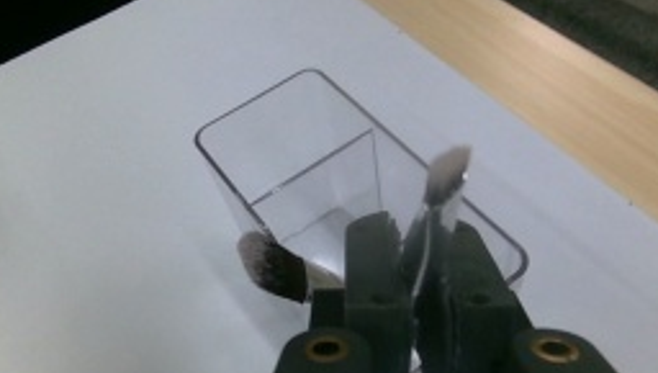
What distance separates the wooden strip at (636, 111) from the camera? 35.9 cm from the camera.
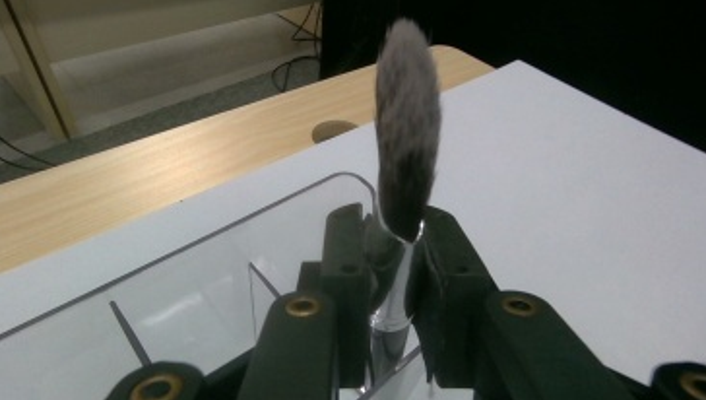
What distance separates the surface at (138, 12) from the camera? 121.7 cm from the camera.
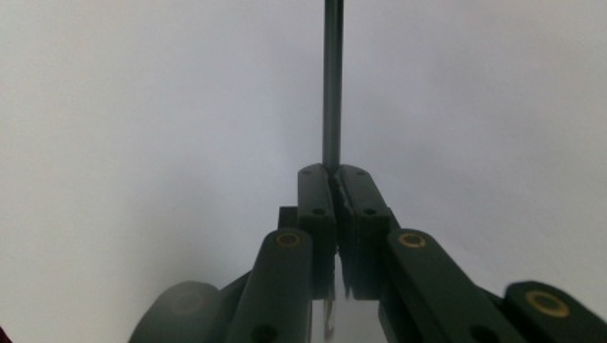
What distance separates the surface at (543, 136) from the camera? 14.0 cm from the camera.
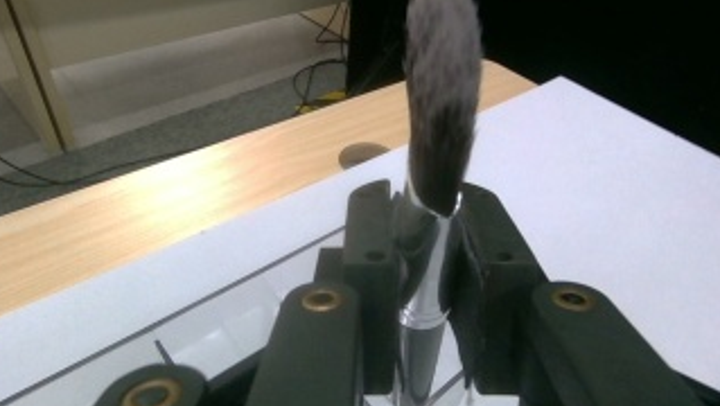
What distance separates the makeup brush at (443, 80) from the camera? 6.2 cm from the camera.
